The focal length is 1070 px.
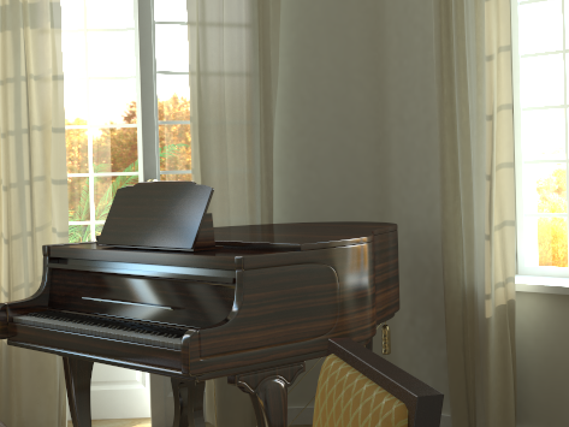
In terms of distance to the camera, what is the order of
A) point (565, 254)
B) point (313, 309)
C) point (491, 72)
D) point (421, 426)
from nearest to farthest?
point (421, 426) → point (313, 309) → point (491, 72) → point (565, 254)

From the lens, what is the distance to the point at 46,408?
6281 mm

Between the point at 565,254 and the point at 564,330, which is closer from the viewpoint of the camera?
the point at 564,330

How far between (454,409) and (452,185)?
116 centimetres

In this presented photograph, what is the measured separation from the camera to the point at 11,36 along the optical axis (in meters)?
6.11

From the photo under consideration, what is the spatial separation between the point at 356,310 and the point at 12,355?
255 centimetres

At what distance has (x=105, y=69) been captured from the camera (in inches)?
259

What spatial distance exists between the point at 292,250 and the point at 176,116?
2374mm

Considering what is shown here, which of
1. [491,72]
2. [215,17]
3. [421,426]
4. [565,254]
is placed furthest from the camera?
[215,17]

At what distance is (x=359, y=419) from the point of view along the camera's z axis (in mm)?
1951

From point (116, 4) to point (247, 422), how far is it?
8.57 feet

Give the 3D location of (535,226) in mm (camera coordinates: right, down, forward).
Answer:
(1366, 74, 5701)

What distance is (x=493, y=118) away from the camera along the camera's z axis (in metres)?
5.17

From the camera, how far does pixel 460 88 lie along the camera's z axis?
17.8ft

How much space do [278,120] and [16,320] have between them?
6.47 ft

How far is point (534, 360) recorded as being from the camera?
17.6 ft

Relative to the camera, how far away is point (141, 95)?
20.4 feet

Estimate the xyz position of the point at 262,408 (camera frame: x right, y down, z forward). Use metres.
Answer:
(-0.08, 0.73, 4.05)

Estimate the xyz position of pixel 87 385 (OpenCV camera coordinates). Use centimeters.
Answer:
(-92, 81, 521)

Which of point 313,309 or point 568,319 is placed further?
point 568,319

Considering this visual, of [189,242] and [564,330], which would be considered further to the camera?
[564,330]

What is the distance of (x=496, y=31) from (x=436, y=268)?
1397 mm

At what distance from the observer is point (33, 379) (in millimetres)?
6230
